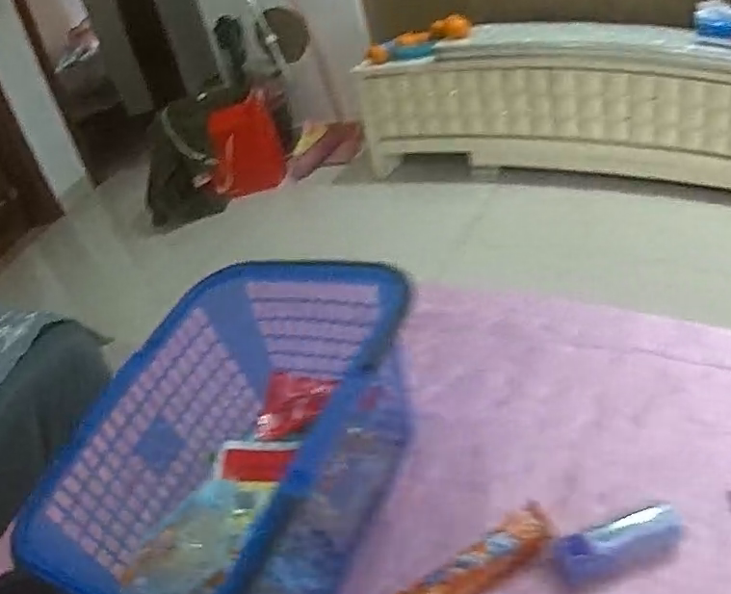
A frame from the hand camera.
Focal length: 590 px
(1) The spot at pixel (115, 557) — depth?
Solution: Somewhere near 34.0 centimeters.
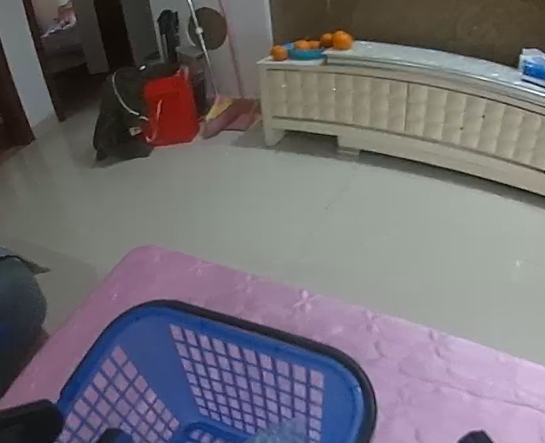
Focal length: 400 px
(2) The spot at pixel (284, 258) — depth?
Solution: Somewhere near 111.3 centimeters.
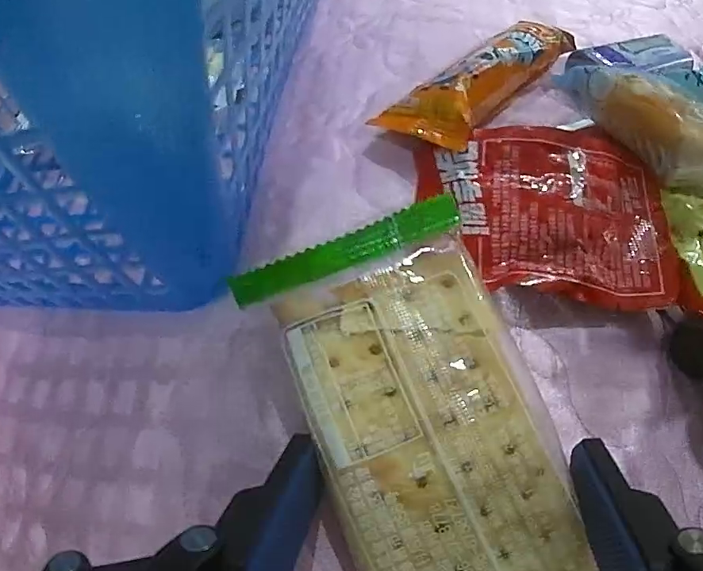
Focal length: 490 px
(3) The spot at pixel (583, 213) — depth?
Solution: Somewhere near 14.3 centimeters.
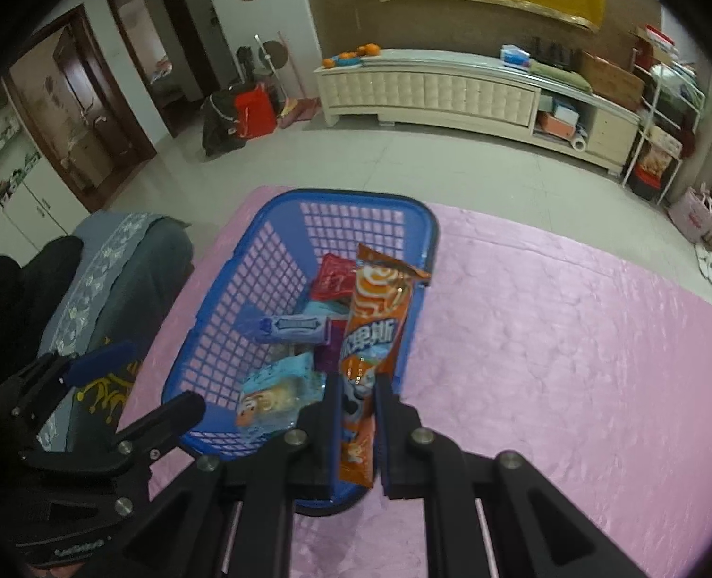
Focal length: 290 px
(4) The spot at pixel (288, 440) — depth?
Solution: Somewhere near 7.1 centimeters.
